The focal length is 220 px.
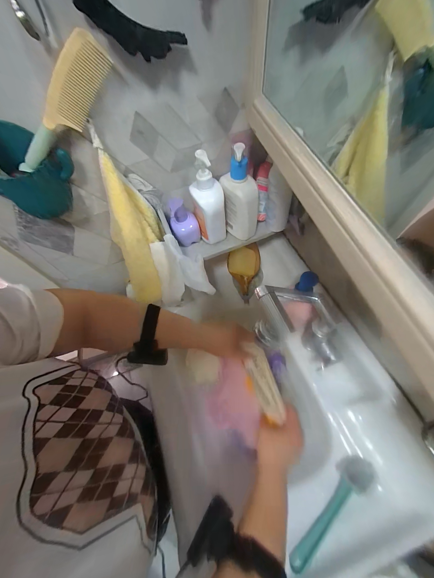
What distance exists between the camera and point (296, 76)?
0.36 meters

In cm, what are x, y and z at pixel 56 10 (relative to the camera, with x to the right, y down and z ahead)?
(-17.2, -30.0, 24.1)

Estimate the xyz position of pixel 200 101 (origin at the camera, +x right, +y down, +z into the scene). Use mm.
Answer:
(-27, -300, 357)

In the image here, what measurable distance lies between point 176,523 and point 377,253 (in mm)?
557

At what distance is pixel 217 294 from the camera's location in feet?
2.22

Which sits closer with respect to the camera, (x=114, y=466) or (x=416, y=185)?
(x=114, y=466)

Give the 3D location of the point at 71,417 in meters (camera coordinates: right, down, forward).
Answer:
(-0.154, 0.136, 0.237)

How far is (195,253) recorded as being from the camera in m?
0.51

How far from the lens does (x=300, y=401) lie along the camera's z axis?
0.53m

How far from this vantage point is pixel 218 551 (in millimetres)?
282

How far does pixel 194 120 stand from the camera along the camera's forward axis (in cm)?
37.7

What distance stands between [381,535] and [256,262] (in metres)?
0.56

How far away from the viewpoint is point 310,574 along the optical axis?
363 millimetres

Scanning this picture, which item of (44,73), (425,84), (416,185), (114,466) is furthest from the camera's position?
(416,185)

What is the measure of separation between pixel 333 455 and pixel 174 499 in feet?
1.09

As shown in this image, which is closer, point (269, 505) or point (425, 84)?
point (269, 505)

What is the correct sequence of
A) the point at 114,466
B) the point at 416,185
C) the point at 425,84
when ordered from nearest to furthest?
the point at 114,466, the point at 425,84, the point at 416,185

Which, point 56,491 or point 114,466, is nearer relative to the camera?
point 56,491

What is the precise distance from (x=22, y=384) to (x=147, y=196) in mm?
374

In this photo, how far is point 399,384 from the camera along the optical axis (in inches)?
16.30

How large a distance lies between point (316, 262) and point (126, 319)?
46.8 centimetres

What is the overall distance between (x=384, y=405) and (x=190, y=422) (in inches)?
17.04

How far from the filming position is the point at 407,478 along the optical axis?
39.2 centimetres
